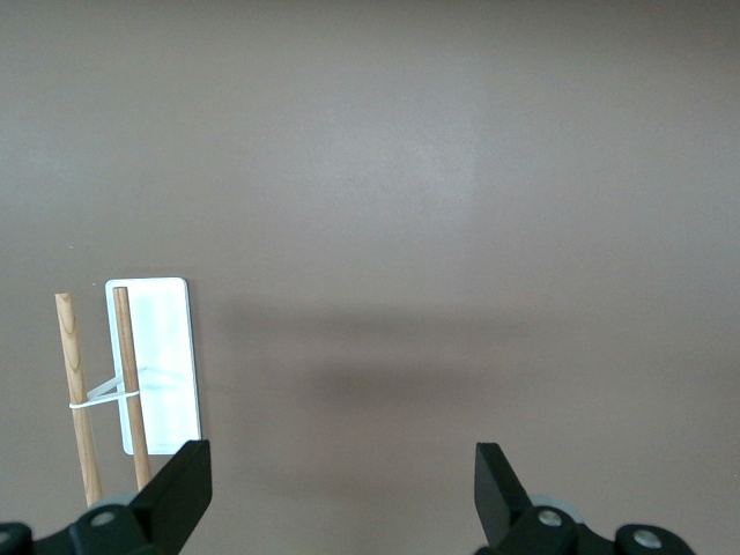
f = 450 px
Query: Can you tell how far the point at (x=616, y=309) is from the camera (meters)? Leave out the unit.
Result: 0.548
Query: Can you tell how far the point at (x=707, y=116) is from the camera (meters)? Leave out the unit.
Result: 0.517
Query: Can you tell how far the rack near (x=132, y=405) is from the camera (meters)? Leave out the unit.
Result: 0.503
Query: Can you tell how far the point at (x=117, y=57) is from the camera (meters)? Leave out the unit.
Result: 0.544
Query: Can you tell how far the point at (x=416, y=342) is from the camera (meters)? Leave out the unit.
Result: 0.566
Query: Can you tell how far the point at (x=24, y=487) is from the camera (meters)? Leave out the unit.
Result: 0.619
